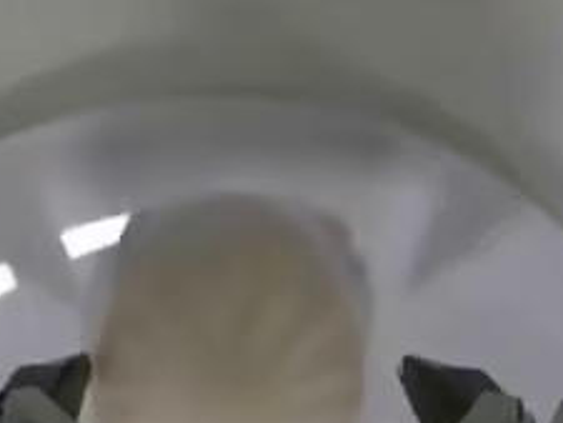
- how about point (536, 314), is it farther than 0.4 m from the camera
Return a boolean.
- False
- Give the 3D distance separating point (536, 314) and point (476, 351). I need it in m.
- Measured point to point, point (536, 314) and point (476, 351) are 0.021 m apart.
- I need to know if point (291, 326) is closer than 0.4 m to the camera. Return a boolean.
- True
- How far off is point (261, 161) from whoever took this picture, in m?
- Along the camera's viewing axis, point (261, 161) is 0.232 m out.
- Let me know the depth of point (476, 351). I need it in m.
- The image puts point (476, 351) at a depth of 0.247 m.
